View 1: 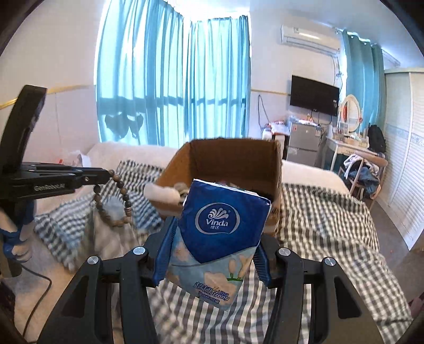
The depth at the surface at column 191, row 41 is 1.7 meters.
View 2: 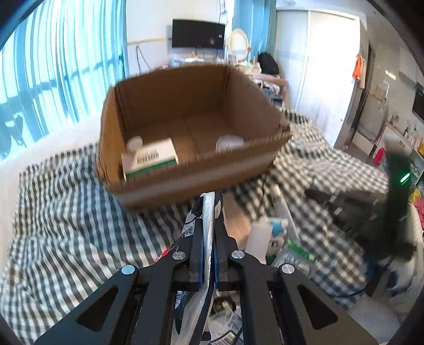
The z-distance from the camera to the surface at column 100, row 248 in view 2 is 0.2 meters.
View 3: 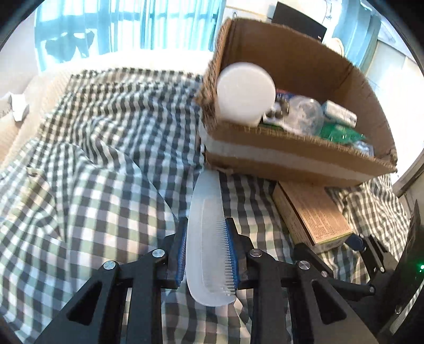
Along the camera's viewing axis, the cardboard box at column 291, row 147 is 0.1 meters out.
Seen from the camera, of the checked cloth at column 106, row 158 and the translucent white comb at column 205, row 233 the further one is the checked cloth.
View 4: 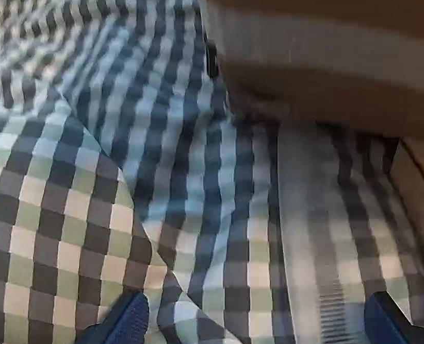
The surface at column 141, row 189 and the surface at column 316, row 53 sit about 0.1 meters from each other.
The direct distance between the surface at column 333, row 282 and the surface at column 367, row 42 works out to 0.1 meters.
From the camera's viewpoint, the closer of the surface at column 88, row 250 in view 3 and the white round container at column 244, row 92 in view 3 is the white round container at column 244, row 92 in view 3.
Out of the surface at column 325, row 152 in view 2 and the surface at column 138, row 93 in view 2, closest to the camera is the surface at column 138, row 93 in view 2.
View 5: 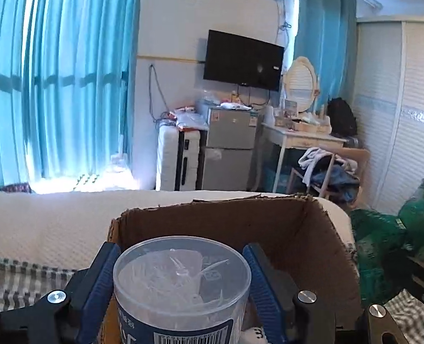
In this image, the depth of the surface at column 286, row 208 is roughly 0.3 meters.
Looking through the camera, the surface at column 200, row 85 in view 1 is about 2.1 meters away.
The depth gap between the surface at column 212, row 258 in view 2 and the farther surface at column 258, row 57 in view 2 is 1.8 meters.
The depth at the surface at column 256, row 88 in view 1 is 1.8 meters.
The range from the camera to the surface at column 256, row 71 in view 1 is 1.7 meters.
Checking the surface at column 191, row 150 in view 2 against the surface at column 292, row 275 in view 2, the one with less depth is the surface at column 292, row 275 in view 2.
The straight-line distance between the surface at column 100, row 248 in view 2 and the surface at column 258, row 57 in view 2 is 2.7 meters.
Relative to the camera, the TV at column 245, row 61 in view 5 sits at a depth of 2.0 meters.
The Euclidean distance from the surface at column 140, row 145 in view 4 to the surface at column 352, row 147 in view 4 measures 0.1 meters.
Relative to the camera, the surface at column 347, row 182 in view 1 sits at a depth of 1.3 meters.
